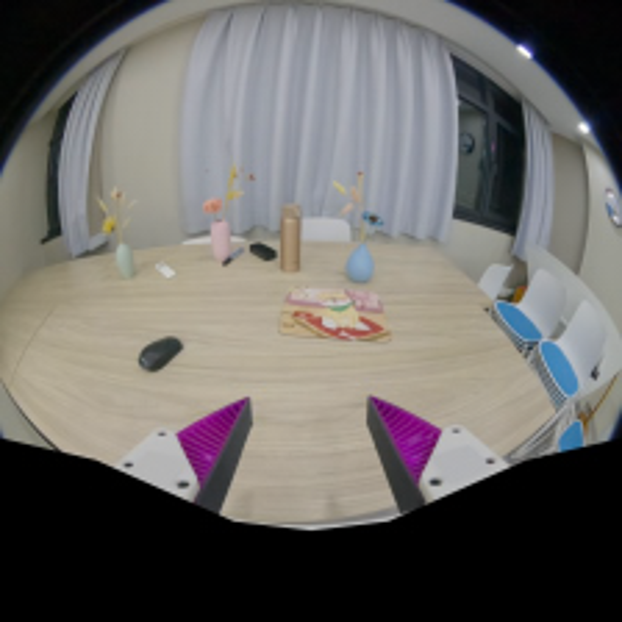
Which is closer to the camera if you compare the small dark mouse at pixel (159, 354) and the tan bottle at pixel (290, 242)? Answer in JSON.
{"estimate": "small dark mouse"}
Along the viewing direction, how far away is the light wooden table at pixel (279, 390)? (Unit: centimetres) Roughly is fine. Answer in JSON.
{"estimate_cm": 41}
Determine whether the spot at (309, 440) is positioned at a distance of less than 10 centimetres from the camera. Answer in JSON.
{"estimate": false}
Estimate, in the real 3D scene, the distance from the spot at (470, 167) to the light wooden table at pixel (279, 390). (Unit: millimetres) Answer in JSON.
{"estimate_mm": 1956}
